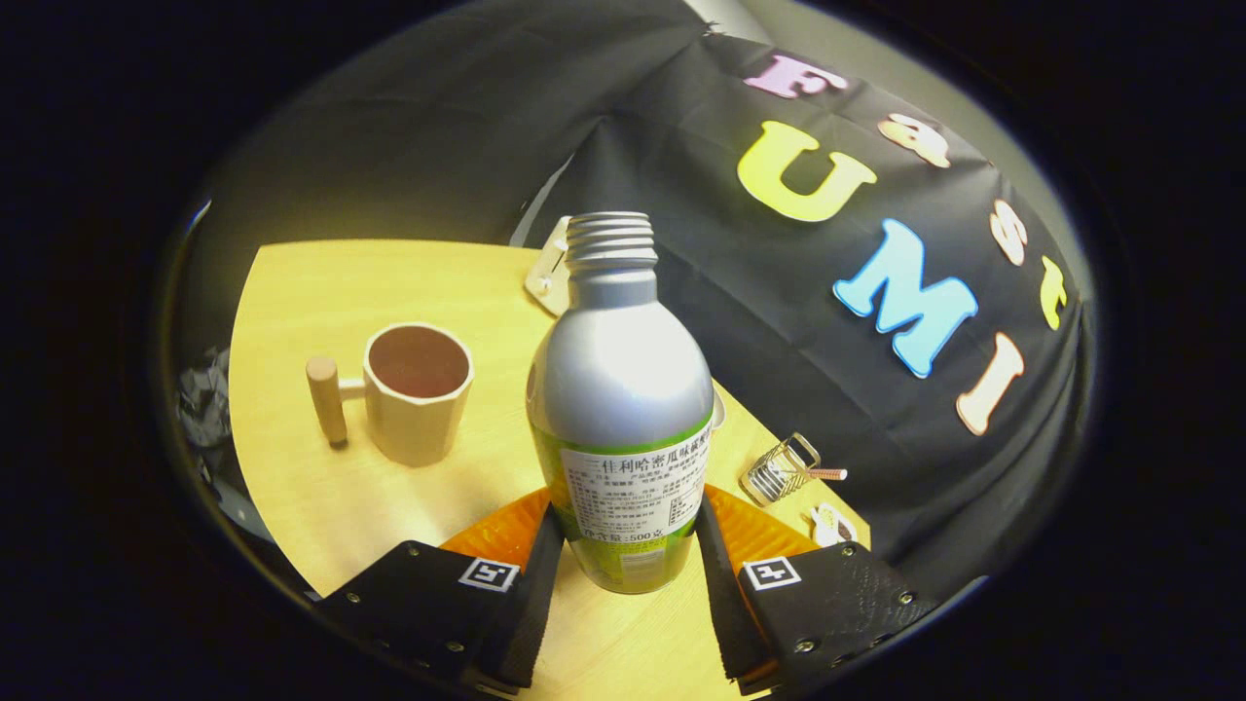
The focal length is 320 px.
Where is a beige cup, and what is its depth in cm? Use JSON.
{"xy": [413, 387], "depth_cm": 24.2}
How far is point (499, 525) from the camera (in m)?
0.100
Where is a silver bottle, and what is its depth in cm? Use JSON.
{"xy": [620, 387], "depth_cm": 8.0}
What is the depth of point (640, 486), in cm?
8.8
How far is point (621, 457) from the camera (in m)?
0.083
